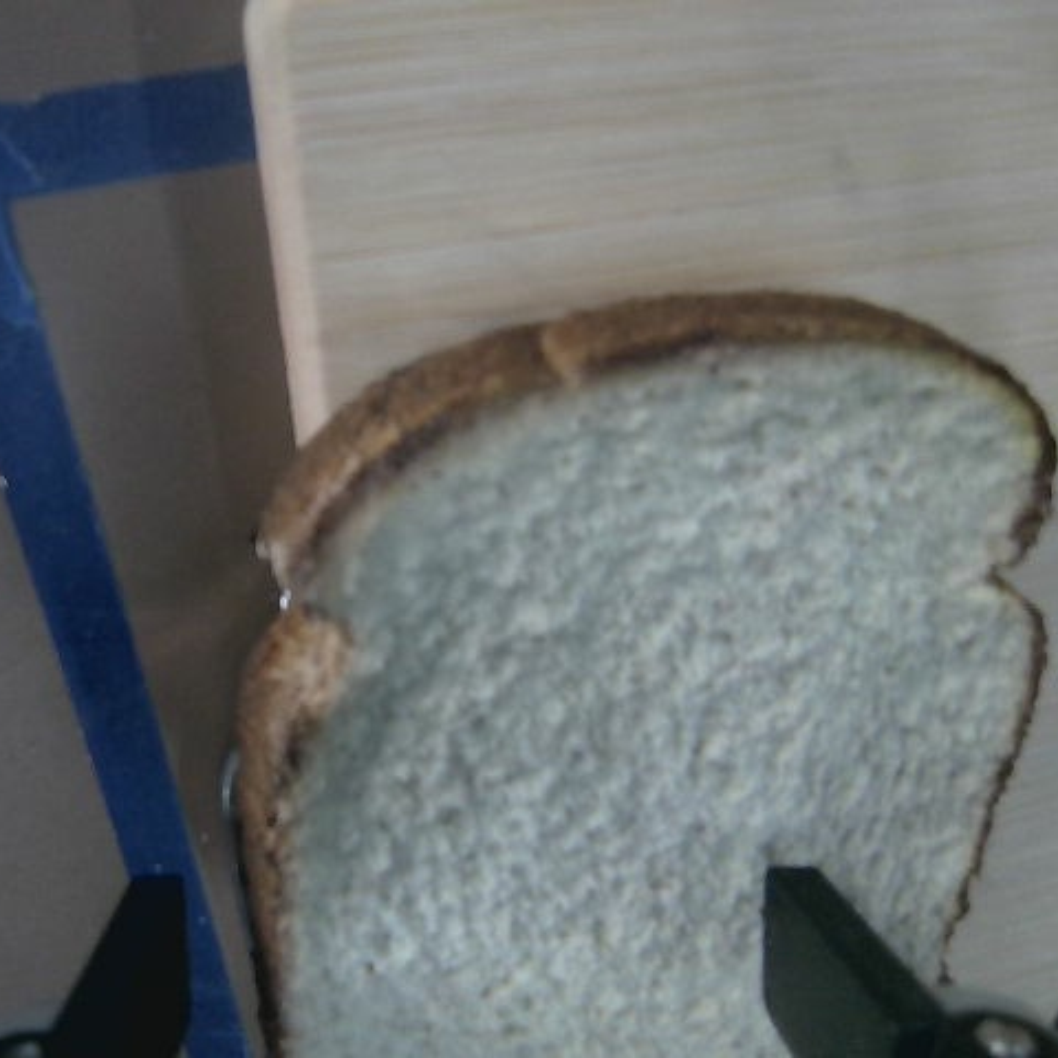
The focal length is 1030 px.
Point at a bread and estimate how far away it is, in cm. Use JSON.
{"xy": [649, 622], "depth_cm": 11.7}
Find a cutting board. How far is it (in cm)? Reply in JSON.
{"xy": [483, 164], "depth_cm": 10.4}
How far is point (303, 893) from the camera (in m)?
0.123
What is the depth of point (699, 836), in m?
0.134
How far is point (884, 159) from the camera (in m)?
0.113
